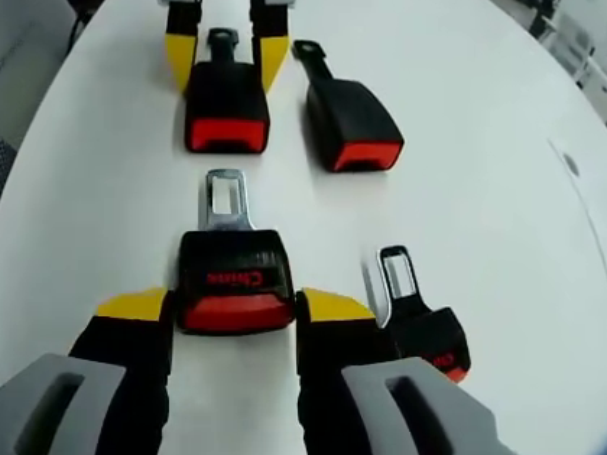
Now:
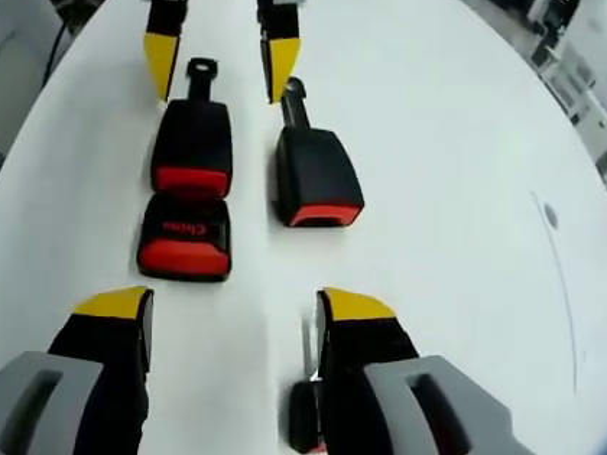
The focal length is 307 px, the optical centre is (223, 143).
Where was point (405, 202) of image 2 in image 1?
[437, 149]
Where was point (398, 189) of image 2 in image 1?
[428, 137]
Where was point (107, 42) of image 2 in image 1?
[120, 26]
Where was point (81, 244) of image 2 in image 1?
[114, 212]
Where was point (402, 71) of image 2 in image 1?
[411, 35]
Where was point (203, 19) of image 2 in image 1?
out of view
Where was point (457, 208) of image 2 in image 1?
[486, 154]
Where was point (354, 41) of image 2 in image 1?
[361, 10]
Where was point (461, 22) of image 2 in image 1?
out of view
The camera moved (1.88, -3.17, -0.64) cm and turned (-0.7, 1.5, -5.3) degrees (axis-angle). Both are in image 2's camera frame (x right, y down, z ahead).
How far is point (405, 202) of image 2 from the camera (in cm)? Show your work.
Match in image 1: (437, 149)
Lens distortion: too large to triangulate
Estimated depth ≈ 22.1 cm
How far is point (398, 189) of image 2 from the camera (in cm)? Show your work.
Match in image 1: (428, 137)
Lens distortion: too large to triangulate
Estimated depth ≈ 22.9 cm
